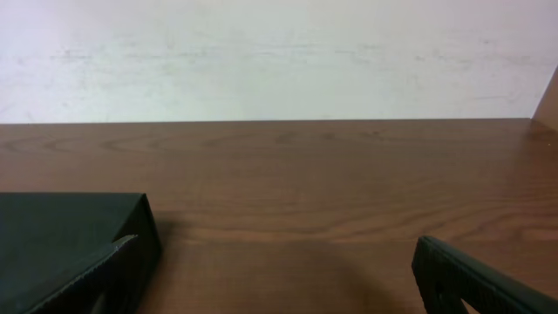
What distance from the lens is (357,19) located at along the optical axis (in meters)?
0.51

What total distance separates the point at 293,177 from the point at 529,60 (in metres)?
0.53

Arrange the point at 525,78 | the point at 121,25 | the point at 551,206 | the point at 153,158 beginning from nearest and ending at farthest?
the point at 551,206, the point at 153,158, the point at 121,25, the point at 525,78

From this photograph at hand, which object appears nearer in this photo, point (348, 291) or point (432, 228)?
point (348, 291)

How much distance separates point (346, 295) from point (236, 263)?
0.11m

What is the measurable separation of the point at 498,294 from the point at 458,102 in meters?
0.64

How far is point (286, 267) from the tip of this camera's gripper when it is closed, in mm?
215

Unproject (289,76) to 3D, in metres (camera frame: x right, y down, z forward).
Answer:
(0.025, -0.157, 0.561)

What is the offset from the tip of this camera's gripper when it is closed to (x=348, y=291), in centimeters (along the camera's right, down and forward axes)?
(6.9, 9.5, 17.4)

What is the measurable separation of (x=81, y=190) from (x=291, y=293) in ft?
1.12

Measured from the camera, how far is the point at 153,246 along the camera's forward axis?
0.964ft

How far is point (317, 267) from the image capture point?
29.3 cm

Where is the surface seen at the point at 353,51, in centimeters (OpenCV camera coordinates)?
(14.7, -19.8, 53.7)

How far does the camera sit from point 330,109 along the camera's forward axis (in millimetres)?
596

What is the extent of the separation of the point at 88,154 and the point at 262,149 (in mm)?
310

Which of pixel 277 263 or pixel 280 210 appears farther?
pixel 280 210

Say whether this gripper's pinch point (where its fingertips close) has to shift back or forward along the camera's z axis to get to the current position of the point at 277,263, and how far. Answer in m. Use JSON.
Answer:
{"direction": "forward", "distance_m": 0.203}

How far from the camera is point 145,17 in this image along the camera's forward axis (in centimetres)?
51.1

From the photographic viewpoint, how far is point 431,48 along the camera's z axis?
0.53 metres

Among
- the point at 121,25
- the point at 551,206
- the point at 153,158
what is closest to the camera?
the point at 551,206

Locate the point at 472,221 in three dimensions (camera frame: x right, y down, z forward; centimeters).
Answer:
(24.3, 8.1, 34.7)

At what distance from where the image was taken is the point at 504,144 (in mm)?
514

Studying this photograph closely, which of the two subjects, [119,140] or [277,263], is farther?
[119,140]

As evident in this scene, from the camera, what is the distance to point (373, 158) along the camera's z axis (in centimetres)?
47.9

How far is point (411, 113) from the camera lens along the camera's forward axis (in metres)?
0.60

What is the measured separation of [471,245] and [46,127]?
0.78 m

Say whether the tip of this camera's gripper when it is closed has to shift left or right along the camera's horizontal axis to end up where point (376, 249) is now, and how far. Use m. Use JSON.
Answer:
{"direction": "right", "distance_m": 0.111}
